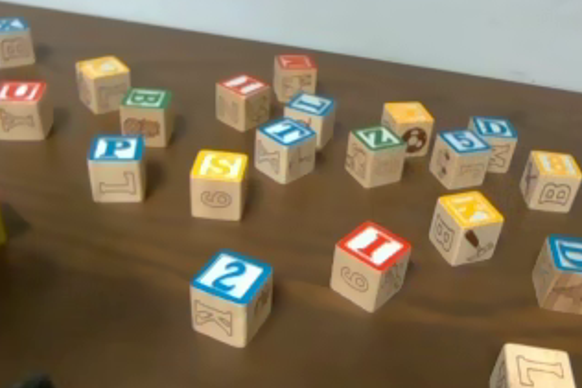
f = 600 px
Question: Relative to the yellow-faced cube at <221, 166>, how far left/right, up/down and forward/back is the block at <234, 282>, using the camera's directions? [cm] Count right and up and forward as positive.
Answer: 2.3, -6.0, -7.4

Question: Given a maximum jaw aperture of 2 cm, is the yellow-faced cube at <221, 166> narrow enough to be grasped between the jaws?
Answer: no

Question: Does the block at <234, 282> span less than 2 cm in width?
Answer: no

